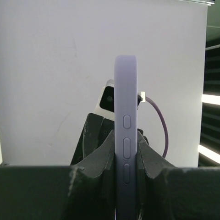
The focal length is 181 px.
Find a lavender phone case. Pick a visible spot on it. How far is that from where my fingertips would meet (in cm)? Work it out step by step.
Where the fingertips would meet: pixel (126, 133), depth ~ 14.9 cm
Lavender phone case: pixel (126, 87), depth ~ 8.9 cm
Forward = object depth - fingertip depth = 8.9 - 14.9 = -6.0 cm
Right of the fingertips ~ 0.1 cm
Down from the fingertips ~ -3.0 cm
Straight-line distance = sqrt(forward**2 + right**2 + down**2) = sqrt((-6.0)**2 + 0.1**2 + (-3.0)**2) = 6.7 cm
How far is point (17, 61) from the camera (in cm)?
67.6
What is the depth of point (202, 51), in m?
0.876
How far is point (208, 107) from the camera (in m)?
2.873
